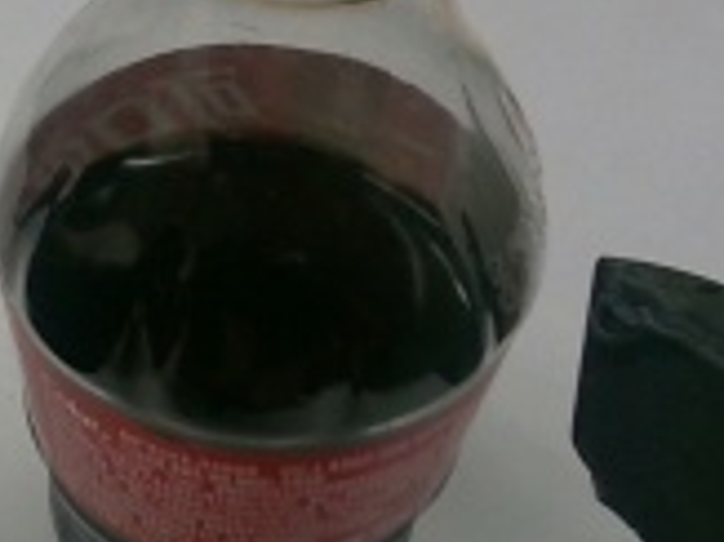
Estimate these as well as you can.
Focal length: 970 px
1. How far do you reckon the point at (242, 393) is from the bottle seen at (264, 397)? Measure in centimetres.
0.2 centimeters
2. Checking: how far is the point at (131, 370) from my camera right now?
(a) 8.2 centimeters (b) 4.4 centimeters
a
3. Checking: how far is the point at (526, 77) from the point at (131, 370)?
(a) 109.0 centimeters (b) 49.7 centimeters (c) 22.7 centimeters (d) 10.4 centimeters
c
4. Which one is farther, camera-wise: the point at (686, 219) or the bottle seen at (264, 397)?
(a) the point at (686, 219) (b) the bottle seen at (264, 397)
a
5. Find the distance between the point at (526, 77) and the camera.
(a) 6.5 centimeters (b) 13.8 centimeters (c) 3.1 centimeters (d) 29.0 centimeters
d
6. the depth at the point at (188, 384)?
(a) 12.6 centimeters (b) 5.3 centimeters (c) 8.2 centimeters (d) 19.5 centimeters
c
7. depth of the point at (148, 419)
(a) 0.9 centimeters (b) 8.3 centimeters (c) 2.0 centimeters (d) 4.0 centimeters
b
